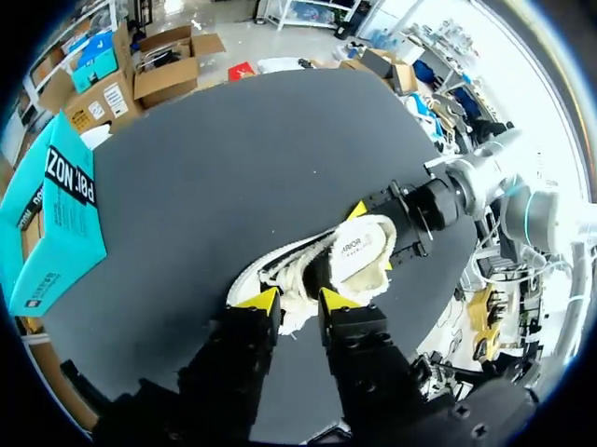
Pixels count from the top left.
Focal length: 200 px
Operator: What distance separates the shoe located at (x=290, y=270) from the spot at pixel (x=187, y=176) in centimetres?
Robot: 21.0 cm
Operator: Distance of the spot at pixel (x=367, y=57) relative to the spot at pixel (x=440, y=129) in centimetres?
Robot: 65.1 cm
Operator: Check if the spot at pixel (x=308, y=76) is closer to camera than the spot at pixel (x=440, y=129).
Robot: yep
Operator: Given the spot at pixel (x=187, y=176) and the shoe located at (x=290, y=270), return the one farther from the camera.
Robot: the spot at pixel (x=187, y=176)
Operator: Depth to the spot at pixel (x=399, y=74), please. (Unit: centimetres)
Robot: 86.5 cm
